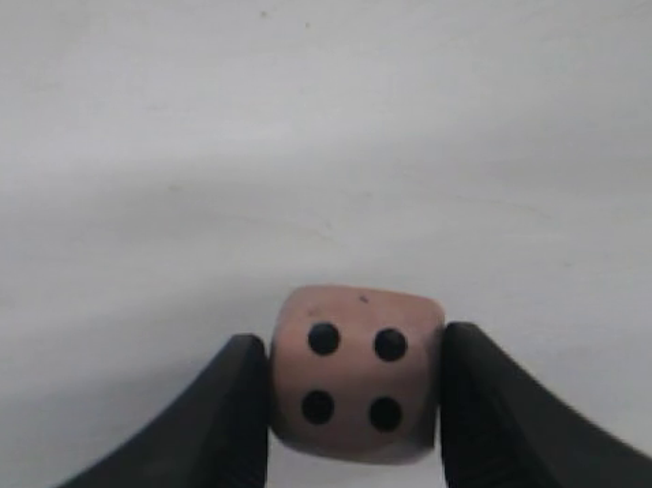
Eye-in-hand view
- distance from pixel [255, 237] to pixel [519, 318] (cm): 9
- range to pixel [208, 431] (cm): 8
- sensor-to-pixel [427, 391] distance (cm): 12
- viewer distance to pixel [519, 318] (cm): 22
